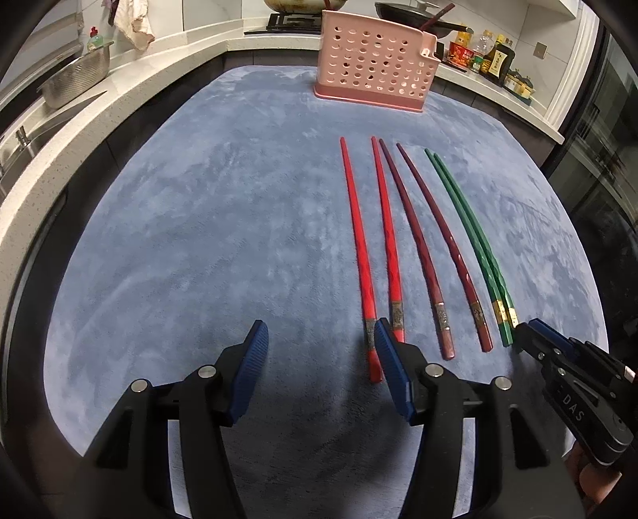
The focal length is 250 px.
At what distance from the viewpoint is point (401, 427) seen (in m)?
0.12

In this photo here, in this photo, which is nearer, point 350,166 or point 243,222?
point 243,222

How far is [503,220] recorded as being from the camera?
22.0 centimetres

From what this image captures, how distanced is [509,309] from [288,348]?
0.18 m

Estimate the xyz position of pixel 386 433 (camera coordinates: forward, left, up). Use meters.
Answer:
(0.114, -0.040, -0.103)

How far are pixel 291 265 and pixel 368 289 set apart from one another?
5.4cm

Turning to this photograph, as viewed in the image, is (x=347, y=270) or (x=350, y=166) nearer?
(x=347, y=270)

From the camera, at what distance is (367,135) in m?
0.27

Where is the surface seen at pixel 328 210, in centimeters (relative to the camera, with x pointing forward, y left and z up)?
(19.4, -0.7, 3.9)

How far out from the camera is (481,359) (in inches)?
5.51

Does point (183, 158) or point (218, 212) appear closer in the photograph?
point (218, 212)

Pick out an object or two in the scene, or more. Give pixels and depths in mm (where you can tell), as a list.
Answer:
- steel colander (75, 76)
- blue mat (199, 239): 169 mm

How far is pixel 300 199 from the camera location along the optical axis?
198mm

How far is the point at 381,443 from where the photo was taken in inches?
4.36

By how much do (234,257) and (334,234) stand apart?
0.246 ft

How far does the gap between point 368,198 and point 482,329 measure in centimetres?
14.4

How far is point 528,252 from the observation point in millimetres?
201

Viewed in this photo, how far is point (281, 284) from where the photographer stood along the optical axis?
0.520 ft
